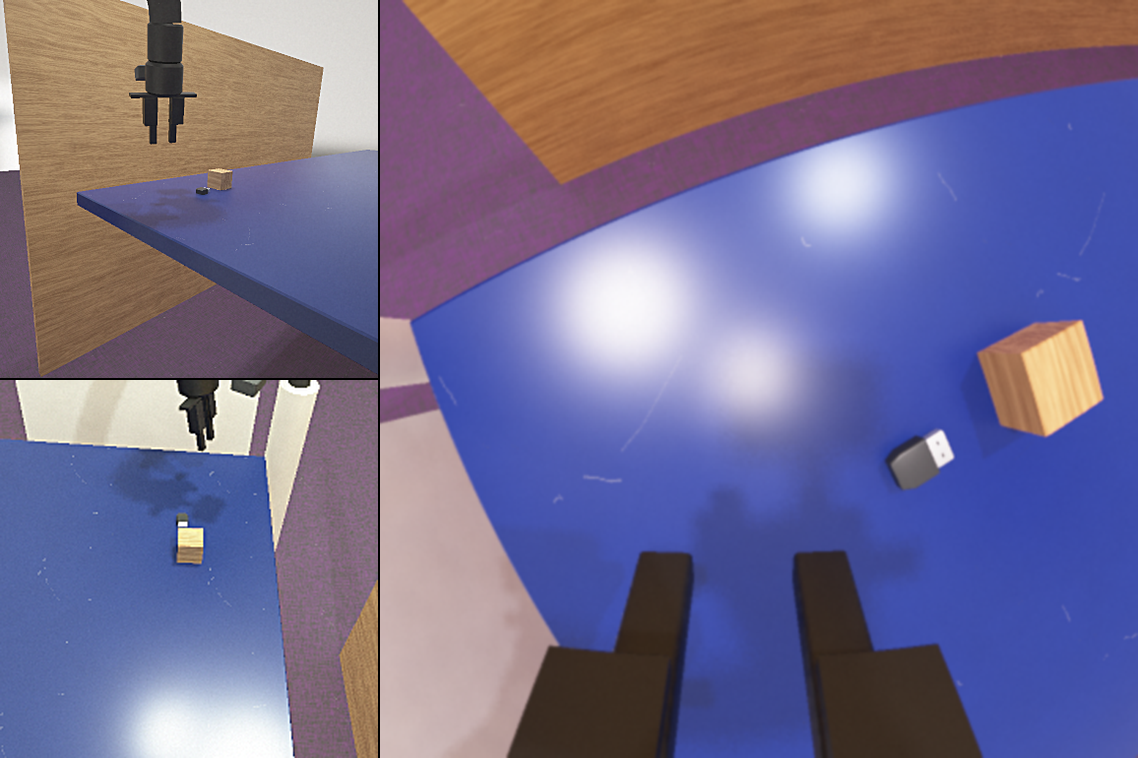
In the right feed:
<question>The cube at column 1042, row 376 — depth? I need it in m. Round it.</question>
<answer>0.20 m</answer>
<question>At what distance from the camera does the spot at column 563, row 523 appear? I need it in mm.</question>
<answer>221 mm</answer>
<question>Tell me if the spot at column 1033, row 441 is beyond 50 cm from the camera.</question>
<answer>no</answer>
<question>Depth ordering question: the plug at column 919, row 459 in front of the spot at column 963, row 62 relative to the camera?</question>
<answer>yes</answer>
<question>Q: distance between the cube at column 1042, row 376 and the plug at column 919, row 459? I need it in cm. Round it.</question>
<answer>7 cm</answer>
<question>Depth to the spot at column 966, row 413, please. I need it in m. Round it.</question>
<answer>0.24 m</answer>
